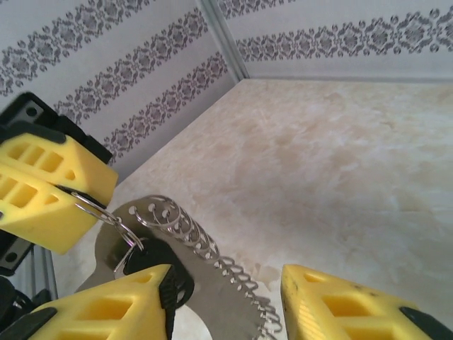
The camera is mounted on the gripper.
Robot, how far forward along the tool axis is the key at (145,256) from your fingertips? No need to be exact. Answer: 0.04 m from the fingertips.
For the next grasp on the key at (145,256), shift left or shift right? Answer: Confirmed: left.
